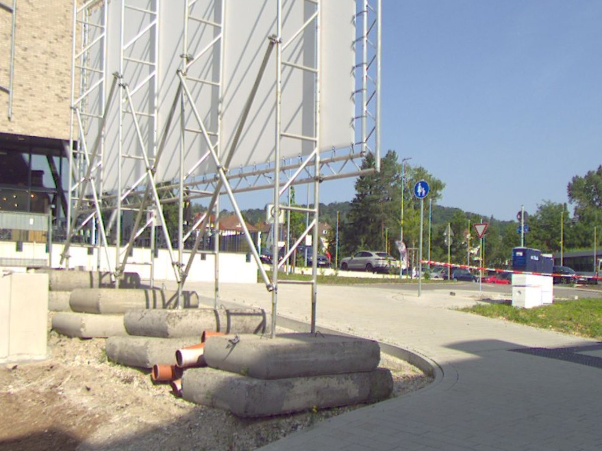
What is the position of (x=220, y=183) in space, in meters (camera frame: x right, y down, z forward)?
(-1.00, -0.50, 8.30)

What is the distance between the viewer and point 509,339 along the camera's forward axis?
10.6 meters

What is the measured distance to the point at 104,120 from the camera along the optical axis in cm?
934

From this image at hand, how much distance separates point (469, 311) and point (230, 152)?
7.59m

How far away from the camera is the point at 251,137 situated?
797cm

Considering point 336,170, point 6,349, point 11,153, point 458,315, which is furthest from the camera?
point 11,153

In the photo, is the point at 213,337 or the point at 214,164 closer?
the point at 213,337

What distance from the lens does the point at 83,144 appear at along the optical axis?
36.8 ft

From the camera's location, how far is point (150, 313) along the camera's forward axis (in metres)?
7.40

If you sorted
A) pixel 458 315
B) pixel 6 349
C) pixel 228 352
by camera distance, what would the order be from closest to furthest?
pixel 228 352, pixel 6 349, pixel 458 315

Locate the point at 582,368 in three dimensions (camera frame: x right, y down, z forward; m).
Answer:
(3.40, 1.68, 8.59)

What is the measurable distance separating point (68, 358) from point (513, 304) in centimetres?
1087

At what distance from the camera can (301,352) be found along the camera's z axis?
6.16m

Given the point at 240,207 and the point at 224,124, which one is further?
the point at 224,124

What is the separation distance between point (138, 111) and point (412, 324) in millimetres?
5363

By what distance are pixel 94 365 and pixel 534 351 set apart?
6048 mm

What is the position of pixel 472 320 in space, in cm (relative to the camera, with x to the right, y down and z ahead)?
(297, 161, 1218)

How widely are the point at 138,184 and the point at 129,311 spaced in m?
2.65

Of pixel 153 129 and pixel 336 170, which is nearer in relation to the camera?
pixel 336 170

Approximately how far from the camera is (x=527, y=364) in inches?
341

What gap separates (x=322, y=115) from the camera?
23.5 feet

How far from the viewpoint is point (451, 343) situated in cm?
976

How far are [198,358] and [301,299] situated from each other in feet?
19.7
